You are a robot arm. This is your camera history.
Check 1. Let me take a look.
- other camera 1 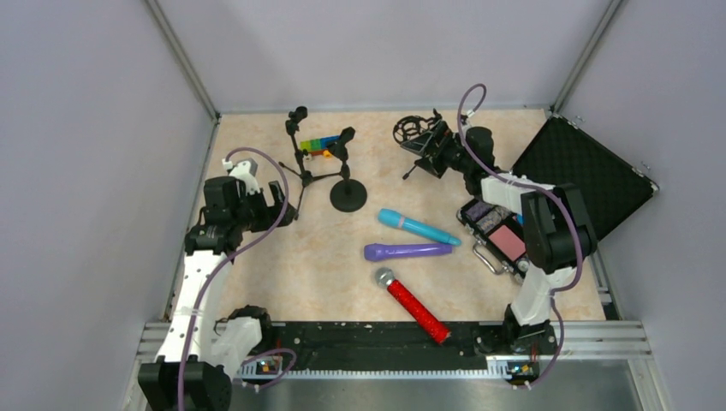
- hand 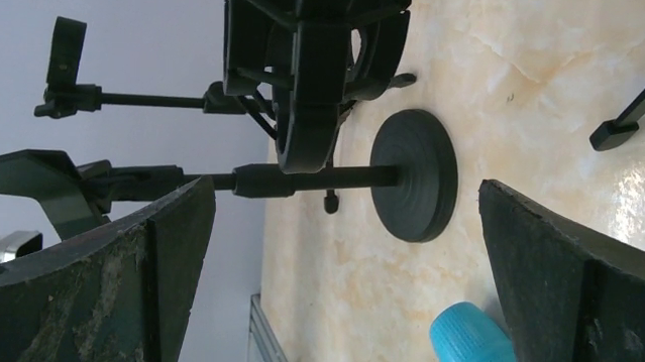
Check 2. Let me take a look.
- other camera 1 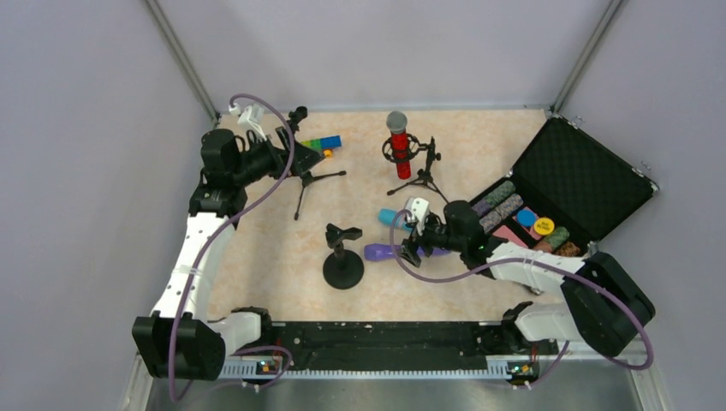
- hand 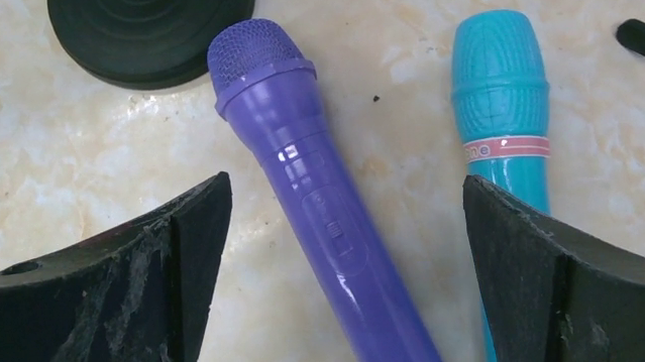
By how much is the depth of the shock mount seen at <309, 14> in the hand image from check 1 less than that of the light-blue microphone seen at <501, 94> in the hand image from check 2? 10.9cm
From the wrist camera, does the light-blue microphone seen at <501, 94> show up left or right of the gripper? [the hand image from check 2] right
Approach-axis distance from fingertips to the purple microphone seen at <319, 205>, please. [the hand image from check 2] 1.4cm
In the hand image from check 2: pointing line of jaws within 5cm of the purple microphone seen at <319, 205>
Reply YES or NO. YES
